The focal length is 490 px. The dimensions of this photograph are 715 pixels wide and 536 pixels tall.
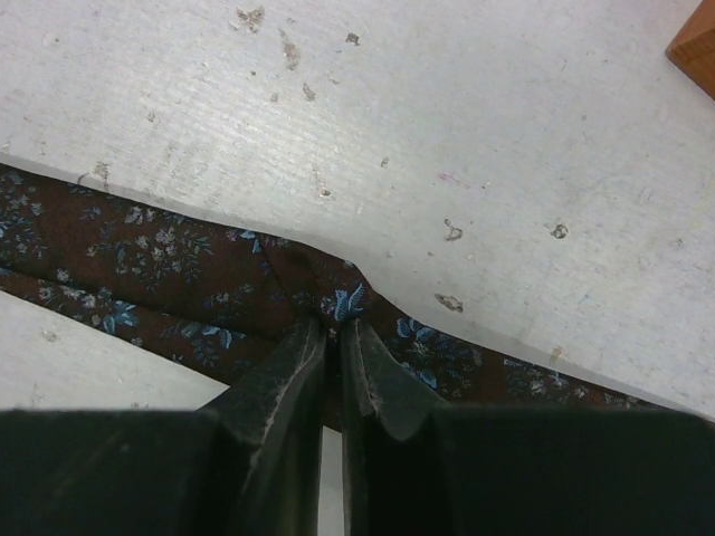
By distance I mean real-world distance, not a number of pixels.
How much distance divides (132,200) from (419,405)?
0.117 metres

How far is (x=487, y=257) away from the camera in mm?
166

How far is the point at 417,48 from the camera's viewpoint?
6.23 inches

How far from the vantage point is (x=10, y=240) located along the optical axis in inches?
5.79

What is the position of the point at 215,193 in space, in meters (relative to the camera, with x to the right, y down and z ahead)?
(-0.046, -0.024, 0.156)

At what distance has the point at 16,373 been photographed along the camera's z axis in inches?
6.09

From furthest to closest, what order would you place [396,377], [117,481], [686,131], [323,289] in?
1. [686,131]
2. [323,289]
3. [396,377]
4. [117,481]

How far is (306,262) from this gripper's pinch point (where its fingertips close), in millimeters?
21

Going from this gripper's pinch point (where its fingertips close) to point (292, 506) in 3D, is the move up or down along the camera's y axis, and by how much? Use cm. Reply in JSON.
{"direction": "down", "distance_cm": 2.0}

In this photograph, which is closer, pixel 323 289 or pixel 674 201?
pixel 323 289

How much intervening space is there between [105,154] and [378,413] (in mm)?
128

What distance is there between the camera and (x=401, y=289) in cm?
16.4

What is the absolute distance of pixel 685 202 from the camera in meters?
0.171

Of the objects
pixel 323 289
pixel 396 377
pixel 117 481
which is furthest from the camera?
pixel 323 289

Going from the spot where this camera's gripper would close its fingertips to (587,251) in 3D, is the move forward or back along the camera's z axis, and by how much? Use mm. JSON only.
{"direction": "forward", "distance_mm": 20}

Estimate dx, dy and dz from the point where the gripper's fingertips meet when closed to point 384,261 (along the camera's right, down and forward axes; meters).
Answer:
(0.017, -0.020, 0.014)

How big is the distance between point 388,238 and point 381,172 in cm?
2.2

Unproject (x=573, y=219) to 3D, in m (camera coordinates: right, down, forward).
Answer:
(0.074, -0.017, 0.168)

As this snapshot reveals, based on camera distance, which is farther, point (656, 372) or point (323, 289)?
point (656, 372)

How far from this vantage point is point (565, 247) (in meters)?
0.168

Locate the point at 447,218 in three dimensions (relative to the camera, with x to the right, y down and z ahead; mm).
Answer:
(30, -17, 164)

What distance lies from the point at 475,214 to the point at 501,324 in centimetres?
3.9

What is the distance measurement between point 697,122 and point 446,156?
0.089 m

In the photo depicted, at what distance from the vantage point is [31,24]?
0.147 m

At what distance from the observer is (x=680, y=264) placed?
0.566ft

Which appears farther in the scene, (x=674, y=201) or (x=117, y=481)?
(x=674, y=201)
